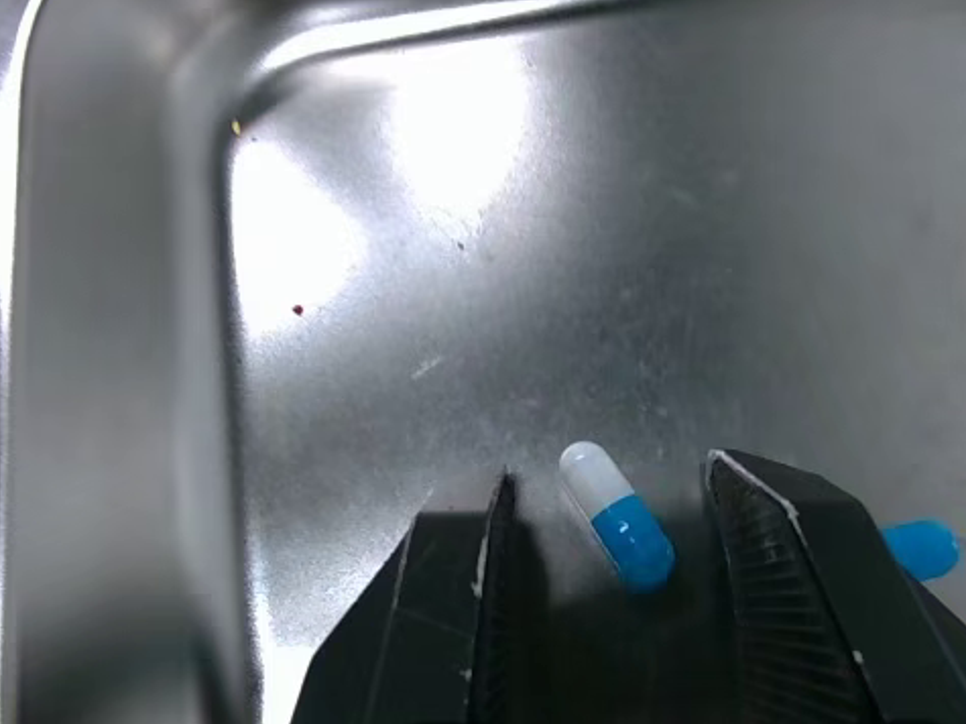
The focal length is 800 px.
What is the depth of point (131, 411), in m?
0.100
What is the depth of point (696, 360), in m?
0.112
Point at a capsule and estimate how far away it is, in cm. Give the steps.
Position in the image: (629, 533)
Edges: (573, 443), (661, 585)
Span in pixels = √((661 - 573)² + (585 - 443)²) = 167 px
Physical span ≈ 2.2 cm
Depth = focal length · physical span / span in pixels = 800 · 2.2 / 167 = 10.5 cm
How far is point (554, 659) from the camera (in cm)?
9.8
